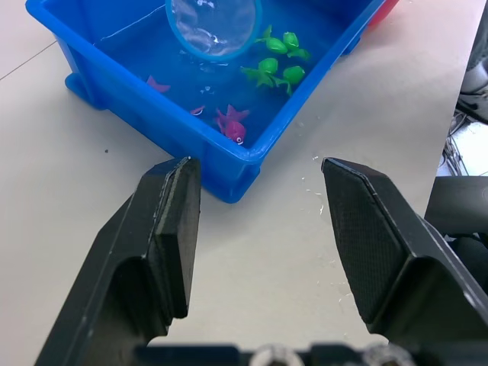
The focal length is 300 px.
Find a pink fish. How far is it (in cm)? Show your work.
Location: (229, 122)
Opposite edges: (216, 121), (243, 125)
Span in the image = sqrt((243 - 216)**2 + (125 - 121)**2) = 27 px
Physical span ~ 2.2 cm
Depth = focal length * physical span / span in the image = 300 * 2.2 / 27 = 24.4 cm
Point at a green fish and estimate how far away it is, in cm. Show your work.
Location: (275, 45)
Opposite edges: (263, 34), (285, 53)
Span in the image = sqrt((285 - 263)**2 + (53 - 34)**2) = 29 px
Physical span ~ 2.9 cm
Depth = focal length * physical span / span in the image = 300 * 2.9 / 29 = 30.0 cm
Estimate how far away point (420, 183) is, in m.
0.28
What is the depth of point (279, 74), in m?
0.28
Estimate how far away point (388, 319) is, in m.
0.06
